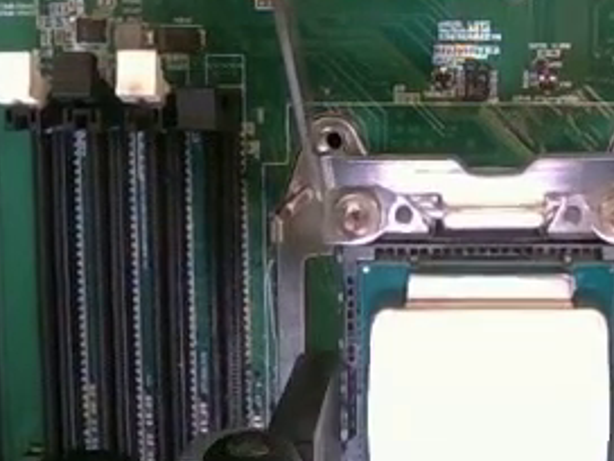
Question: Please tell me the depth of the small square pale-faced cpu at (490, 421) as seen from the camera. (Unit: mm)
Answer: 158 mm or so.

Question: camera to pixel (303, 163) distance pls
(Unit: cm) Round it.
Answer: Pixel (303, 163) sits about 16 cm away.

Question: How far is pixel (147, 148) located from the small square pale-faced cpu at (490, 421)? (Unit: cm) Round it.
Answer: About 8 cm.

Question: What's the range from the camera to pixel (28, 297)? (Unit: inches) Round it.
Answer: I'd say 7 in.

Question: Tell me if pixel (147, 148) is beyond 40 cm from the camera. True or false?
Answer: False

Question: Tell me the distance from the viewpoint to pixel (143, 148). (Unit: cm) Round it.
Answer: 16 cm.

